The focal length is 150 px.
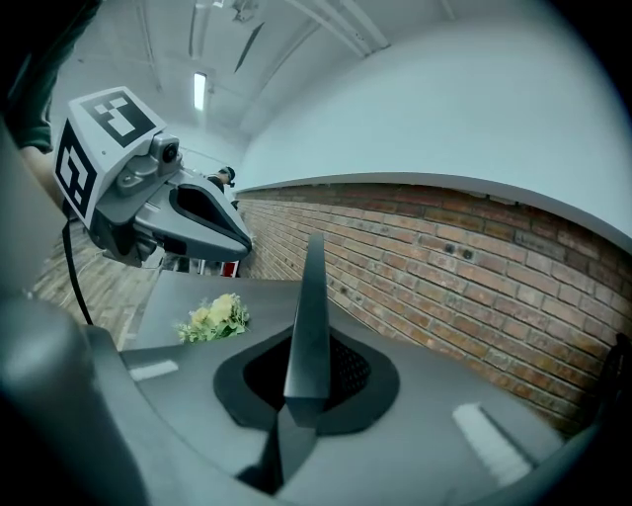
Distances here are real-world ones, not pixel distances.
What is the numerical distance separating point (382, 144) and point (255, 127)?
4001 mm

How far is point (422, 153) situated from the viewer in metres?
0.435

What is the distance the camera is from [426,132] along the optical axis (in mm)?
417

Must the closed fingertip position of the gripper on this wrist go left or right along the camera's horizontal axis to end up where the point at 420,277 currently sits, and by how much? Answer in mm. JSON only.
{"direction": "right", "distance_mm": 433}

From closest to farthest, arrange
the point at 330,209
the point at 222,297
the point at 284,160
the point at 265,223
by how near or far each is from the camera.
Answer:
the point at 222,297, the point at 330,209, the point at 284,160, the point at 265,223

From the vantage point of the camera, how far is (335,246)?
0.871 metres

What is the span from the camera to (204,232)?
114 millimetres

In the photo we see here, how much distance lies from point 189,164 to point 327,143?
4.025 metres

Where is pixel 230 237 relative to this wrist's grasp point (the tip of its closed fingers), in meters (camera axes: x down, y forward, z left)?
(-0.062, 0.028, 0.072)

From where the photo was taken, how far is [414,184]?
0.537m

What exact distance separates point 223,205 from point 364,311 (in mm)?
710

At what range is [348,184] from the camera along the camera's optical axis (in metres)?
0.874

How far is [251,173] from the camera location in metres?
2.314

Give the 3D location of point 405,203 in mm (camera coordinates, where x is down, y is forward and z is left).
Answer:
(-200, 599, -421)

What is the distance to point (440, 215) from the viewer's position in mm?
478

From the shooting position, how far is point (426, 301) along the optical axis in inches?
18.65

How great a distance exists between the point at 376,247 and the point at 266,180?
1.504 m

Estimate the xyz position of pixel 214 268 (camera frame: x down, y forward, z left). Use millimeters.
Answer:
(342, 2169, 1584)

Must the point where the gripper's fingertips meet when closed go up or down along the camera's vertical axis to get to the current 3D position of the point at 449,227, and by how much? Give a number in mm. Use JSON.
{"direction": "up", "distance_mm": 127}

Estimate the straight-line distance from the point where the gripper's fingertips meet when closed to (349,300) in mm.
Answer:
694

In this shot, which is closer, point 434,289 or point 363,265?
point 434,289

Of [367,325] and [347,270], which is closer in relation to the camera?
[367,325]

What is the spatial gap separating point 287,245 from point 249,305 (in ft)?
2.549

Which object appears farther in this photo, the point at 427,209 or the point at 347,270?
the point at 347,270

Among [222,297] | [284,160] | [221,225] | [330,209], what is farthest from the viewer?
[284,160]

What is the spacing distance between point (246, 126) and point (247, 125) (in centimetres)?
8.6

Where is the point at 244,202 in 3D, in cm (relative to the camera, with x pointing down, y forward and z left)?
(-90.7, 278.3, 136.1)
